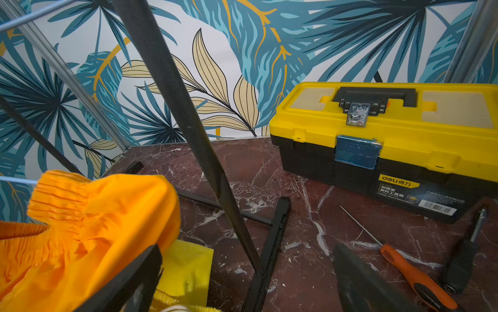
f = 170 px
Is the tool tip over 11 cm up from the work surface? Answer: yep
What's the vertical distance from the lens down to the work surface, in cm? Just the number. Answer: 37.0
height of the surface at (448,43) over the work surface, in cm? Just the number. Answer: 18.2
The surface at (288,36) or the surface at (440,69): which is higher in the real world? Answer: surface at (288,36)
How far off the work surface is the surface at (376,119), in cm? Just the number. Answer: 18.2
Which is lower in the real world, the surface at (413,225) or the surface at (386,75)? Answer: surface at (413,225)
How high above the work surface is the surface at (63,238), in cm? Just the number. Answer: 23.3
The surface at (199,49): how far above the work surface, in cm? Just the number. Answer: 28.9
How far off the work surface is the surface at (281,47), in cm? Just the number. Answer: 24.7
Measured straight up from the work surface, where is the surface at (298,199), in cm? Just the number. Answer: 0.0
